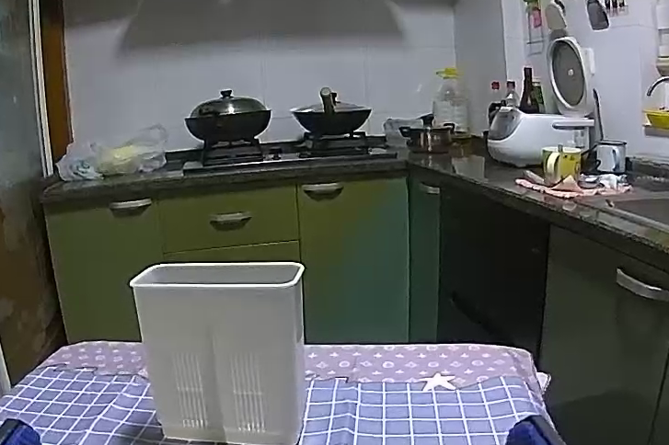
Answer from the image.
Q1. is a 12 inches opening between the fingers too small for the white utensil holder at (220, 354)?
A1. Nope

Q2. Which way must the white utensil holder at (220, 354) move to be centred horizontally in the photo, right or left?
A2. Right

